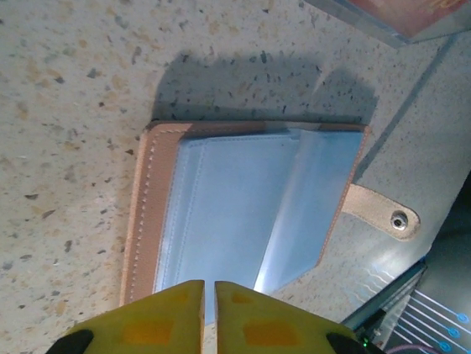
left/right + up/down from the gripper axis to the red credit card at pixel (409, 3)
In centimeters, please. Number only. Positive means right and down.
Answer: [9, -8]
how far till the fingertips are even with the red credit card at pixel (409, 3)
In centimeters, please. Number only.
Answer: 9
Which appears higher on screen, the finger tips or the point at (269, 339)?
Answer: the finger tips
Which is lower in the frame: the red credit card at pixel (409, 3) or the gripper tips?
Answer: the gripper tips
